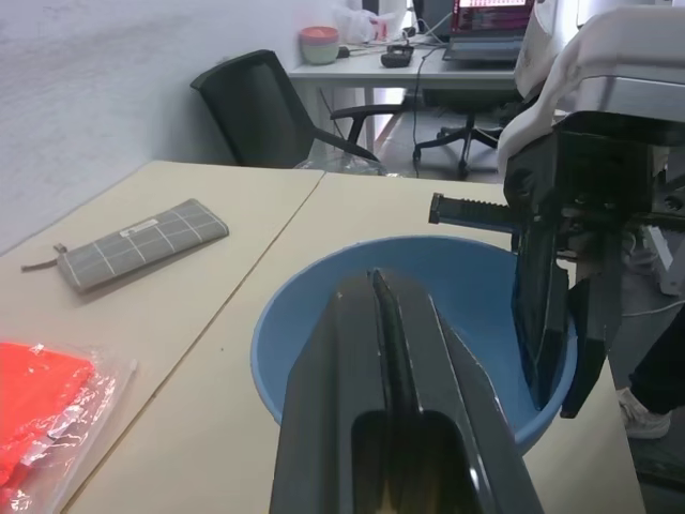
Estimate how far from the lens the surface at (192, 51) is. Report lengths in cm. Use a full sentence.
The distance between the lens and the surface at (192, 51) is 91.6 cm.
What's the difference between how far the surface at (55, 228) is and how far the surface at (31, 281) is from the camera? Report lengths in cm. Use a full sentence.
From the viewpoint, the surface at (55, 228) is farther than the surface at (31, 281) by approximately 11.3 cm.
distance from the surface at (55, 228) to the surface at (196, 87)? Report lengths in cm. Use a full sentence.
The surface at (196, 87) lies at a distance from the surface at (55, 228) of about 43.5 cm.
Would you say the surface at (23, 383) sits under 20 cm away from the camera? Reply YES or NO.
NO
